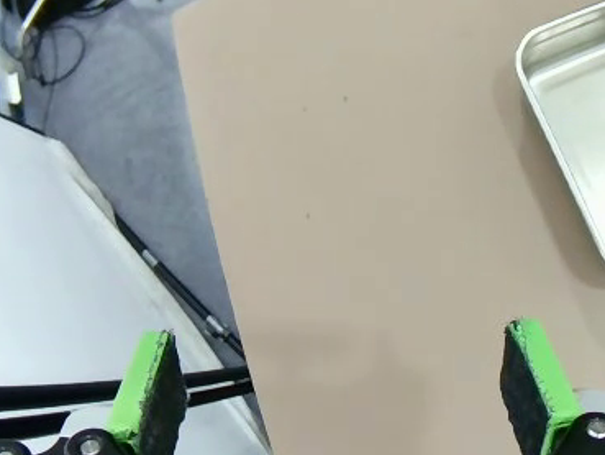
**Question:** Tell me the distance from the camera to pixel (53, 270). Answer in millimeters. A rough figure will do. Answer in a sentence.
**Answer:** The distance between the lens and pixel (53, 270) is 1086 millimeters.

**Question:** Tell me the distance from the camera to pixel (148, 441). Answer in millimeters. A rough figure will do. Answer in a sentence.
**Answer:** The distance between the lens and pixel (148, 441) is 111 millimeters.

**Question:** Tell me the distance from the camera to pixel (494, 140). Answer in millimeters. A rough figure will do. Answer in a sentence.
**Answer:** The distance between the lens and pixel (494, 140) is 417 millimeters.

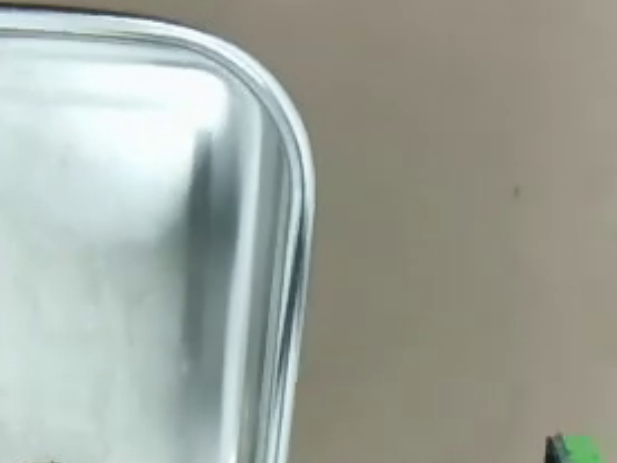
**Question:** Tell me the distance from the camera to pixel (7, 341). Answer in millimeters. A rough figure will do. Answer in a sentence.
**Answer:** The distance between the lens and pixel (7, 341) is 212 millimeters.

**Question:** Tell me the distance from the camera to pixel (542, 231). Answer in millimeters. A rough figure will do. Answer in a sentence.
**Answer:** The distance between the lens and pixel (542, 231) is 200 millimeters.

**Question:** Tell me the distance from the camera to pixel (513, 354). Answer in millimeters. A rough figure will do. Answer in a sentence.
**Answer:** The distance between the lens and pixel (513, 354) is 211 millimeters.

